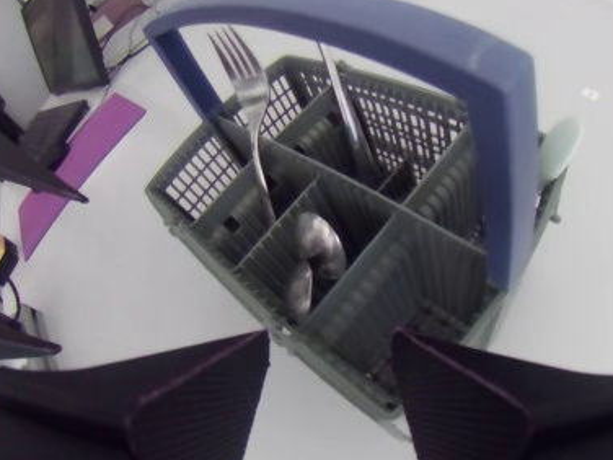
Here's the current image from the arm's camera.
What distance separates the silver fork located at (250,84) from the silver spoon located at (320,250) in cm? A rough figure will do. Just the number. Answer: 12
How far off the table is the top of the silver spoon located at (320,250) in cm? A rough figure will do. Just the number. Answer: 14
